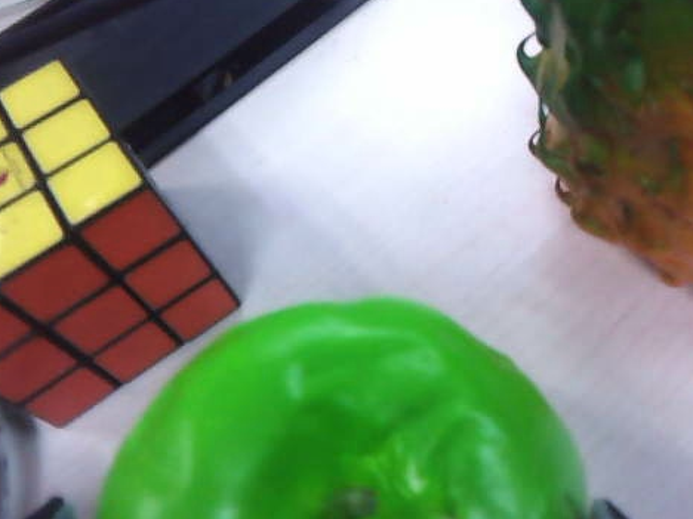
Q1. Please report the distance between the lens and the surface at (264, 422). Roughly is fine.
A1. 0.09 meters.

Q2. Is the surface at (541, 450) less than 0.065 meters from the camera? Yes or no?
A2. No.

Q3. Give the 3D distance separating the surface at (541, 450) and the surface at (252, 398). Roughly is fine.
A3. 0.04 meters.

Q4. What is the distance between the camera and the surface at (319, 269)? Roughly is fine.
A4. 0.19 meters.

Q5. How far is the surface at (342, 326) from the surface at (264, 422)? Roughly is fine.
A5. 0.02 meters.

